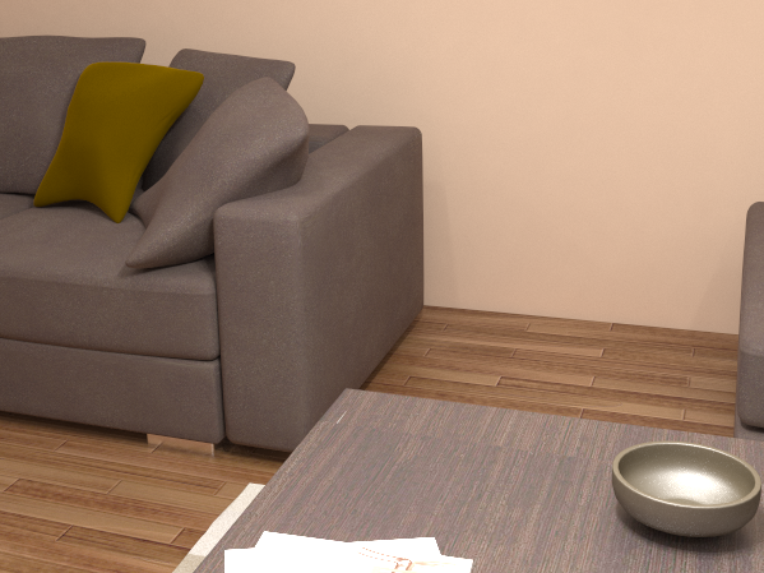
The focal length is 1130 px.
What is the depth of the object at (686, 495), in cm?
179.4
